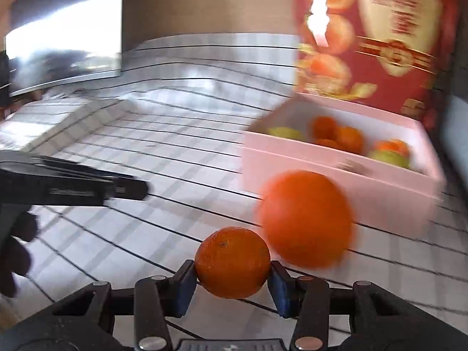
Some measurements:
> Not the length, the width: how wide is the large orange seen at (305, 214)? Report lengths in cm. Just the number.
6.2
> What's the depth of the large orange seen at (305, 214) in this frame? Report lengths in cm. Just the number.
16.3
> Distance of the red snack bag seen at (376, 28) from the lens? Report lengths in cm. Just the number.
27.2
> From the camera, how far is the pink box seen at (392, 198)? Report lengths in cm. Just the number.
20.2
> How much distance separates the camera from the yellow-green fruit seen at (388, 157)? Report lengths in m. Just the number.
0.230
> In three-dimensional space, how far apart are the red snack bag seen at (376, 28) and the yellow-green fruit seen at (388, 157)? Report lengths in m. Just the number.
0.212
